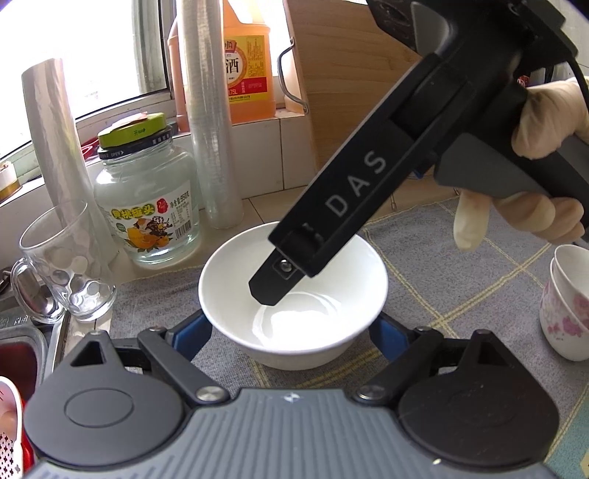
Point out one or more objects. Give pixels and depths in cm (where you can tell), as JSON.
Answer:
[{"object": "labelled glass jar", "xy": [147, 199]}, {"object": "wooden board", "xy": [350, 92], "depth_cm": 28.5}, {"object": "glass mug", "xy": [66, 265]}, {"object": "plain white bowl", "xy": [294, 294]}, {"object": "grey checked mat", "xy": [459, 279], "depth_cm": 22.9}, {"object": "orange bottle", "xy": [246, 62], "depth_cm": 28.5}]

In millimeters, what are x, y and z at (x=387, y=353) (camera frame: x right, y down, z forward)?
(45, 50, 117)

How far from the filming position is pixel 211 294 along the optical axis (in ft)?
0.503

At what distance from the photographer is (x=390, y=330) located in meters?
0.116

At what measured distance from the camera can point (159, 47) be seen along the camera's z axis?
0.325 meters

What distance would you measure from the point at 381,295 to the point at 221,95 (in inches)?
9.54

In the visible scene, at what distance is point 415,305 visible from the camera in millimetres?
210

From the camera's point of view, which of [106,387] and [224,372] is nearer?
[106,387]

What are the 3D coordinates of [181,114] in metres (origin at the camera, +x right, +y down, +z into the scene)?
(-0.147, -0.177, 0.314)

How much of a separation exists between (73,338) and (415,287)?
323mm

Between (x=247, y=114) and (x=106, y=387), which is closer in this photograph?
(x=106, y=387)

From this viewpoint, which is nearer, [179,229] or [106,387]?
[106,387]

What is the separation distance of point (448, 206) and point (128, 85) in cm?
54.7

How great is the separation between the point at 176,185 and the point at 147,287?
0.335 ft

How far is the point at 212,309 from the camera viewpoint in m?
0.142

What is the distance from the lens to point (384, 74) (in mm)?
295

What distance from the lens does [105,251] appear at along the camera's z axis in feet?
0.852

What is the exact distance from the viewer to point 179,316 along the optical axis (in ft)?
0.688
